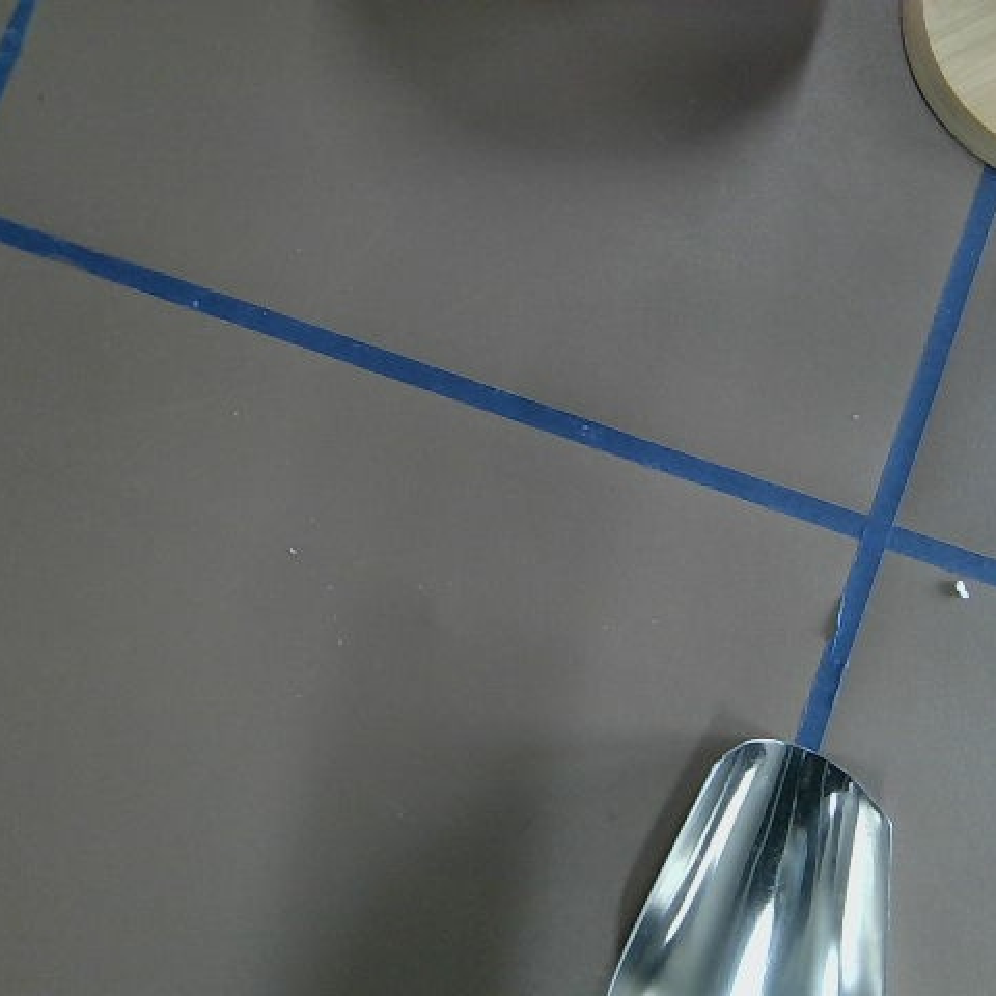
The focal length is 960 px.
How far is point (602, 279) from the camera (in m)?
0.389
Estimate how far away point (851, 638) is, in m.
0.377
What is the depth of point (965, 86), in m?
0.386
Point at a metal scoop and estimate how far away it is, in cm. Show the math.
Location: (768, 901)
Edge pixels: (662, 867), (889, 867)
Span in the image = 889 - 662 = 227 px
True span ~ 8.7 cm
Distance = focal length * true span / span in the image = 960 * 8.7 / 227 = 36.8 cm
